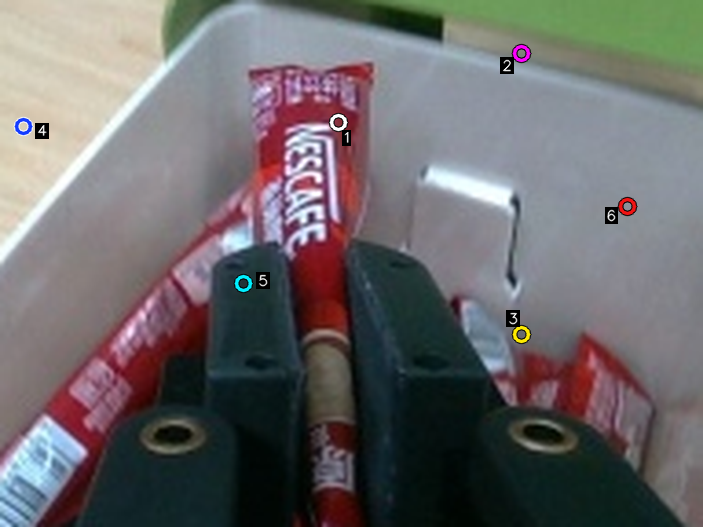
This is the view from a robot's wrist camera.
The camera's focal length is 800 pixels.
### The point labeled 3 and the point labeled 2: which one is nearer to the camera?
The point labeled 2.

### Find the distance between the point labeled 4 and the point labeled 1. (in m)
0.230 meters.

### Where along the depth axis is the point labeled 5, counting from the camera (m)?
0.096 meters.

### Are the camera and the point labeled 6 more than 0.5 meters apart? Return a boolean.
False

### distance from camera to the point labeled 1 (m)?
0.162 meters.

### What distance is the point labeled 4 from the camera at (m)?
0.339 meters.

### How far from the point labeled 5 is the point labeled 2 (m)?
0.098 meters.

